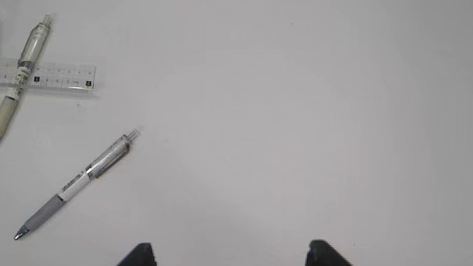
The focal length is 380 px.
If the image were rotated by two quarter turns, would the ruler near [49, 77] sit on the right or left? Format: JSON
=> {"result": "right"}
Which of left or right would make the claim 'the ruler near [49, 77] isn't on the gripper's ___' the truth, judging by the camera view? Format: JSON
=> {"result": "right"}
